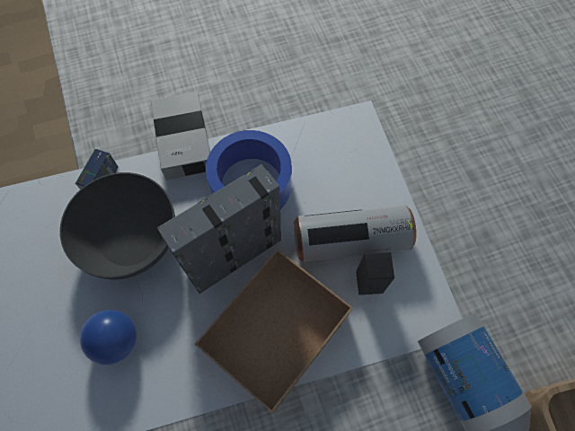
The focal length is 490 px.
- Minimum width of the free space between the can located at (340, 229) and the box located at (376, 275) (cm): 1.2cm
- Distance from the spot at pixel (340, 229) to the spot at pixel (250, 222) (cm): 11.3cm
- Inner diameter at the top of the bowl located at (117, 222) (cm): 12.2cm
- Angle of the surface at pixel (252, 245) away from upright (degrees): 0°
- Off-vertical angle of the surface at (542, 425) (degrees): 0°
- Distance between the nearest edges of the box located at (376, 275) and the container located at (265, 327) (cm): 2.7cm
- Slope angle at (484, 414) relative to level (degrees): 35°
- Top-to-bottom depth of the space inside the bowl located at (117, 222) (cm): 4.6cm
